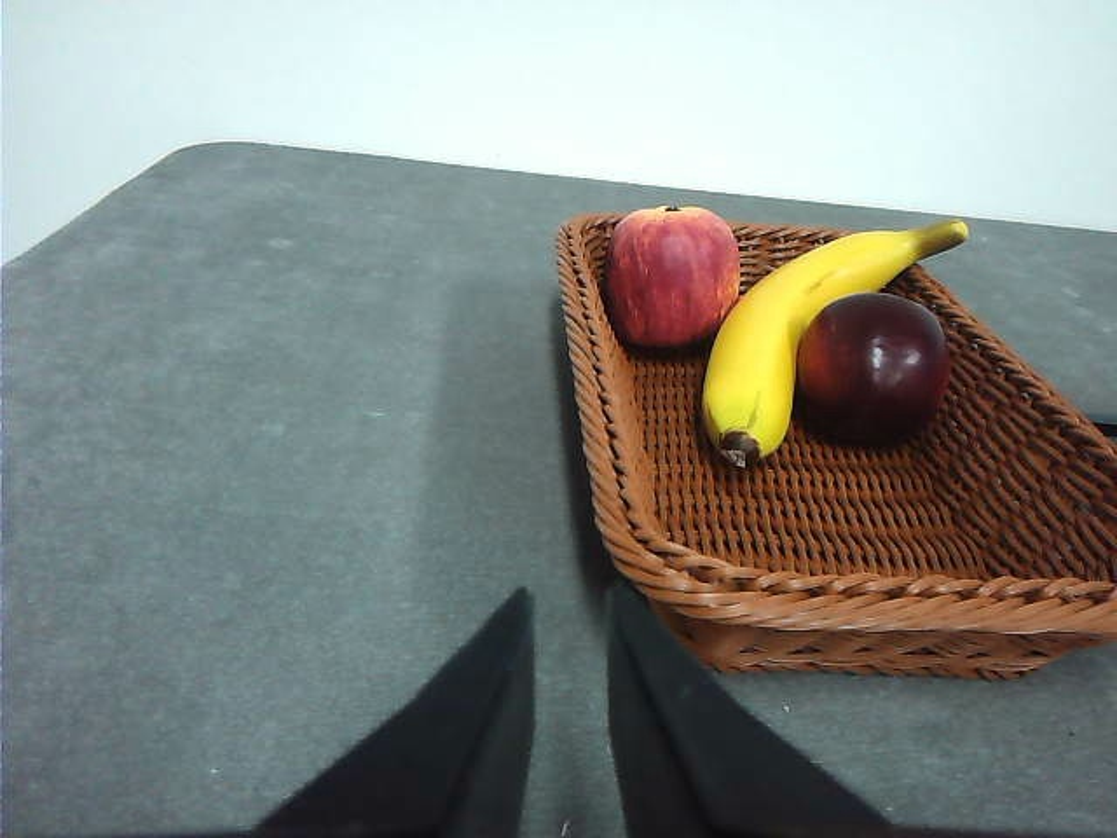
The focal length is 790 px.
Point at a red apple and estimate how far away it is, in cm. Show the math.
Pixel: (672, 273)
Endpoints: (671, 208), (671, 346)
Span in the image = 346 - 208 = 138 px
Real span: about 6.8 cm
Distance from the camera = focal length * real span / span in the image = 790 * 6.8 / 138 = 38.9 cm
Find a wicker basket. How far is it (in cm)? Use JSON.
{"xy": [838, 596], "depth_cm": 20.9}
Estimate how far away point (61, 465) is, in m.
0.308
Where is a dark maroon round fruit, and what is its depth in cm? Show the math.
Pixel: (873, 362)
Endpoints: (873, 294), (873, 444)
Span in the image = 444 - 294 = 150 px
Real span: about 6.7 cm
Distance from the camera = focal length * real span / span in the image = 790 * 6.7 / 150 = 35.3 cm
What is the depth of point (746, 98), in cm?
67.7
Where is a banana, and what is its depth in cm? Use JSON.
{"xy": [786, 334], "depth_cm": 36.4}
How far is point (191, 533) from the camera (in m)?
0.286
